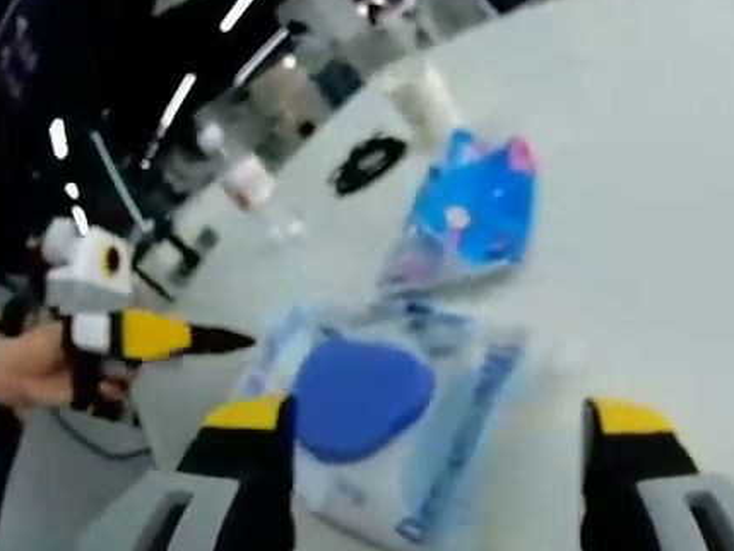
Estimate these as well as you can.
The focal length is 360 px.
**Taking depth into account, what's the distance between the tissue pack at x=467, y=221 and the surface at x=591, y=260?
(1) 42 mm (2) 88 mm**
(2)

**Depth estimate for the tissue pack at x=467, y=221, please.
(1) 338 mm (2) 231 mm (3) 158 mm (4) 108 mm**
(2)

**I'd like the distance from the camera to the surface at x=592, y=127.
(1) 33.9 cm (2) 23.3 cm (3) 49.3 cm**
(2)

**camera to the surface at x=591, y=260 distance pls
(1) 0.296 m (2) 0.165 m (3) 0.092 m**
(2)

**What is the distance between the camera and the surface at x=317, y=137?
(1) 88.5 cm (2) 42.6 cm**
(1)

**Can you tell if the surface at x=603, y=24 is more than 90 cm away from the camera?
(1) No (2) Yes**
(1)

